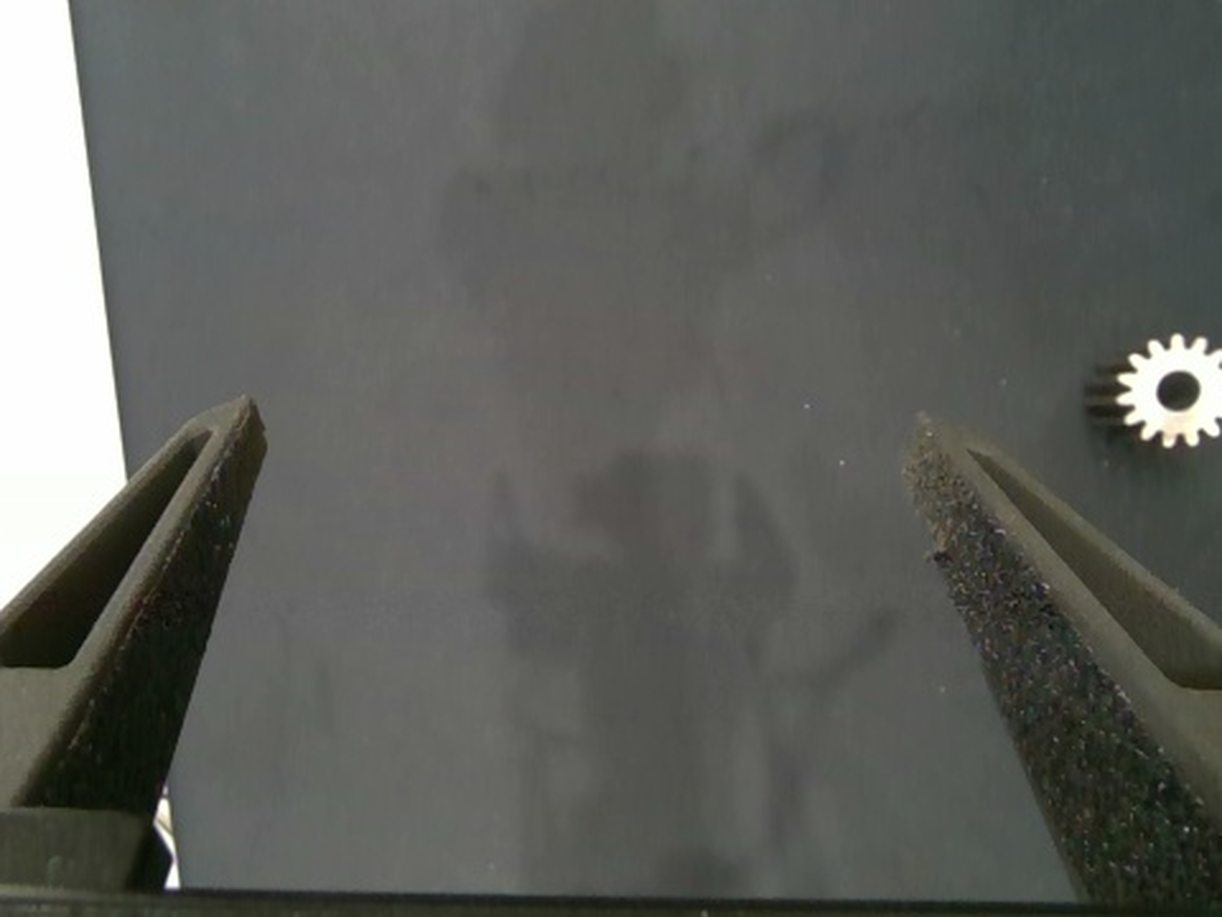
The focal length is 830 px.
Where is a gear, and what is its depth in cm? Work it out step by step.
Location: (1162, 393)
Opposite edges: (1141, 439), (1192, 342)
Span in the image = sqrt((1192 - 1141)^2 + (439 - 342)^2) = 110 px
Actual span: about 4.1 cm
Distance from the camera = focal length * actual span / span in the image = 830 * 4.1 / 110 = 30.9 cm
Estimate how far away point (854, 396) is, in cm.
35.6
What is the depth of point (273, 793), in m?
0.405
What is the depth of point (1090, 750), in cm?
8.4
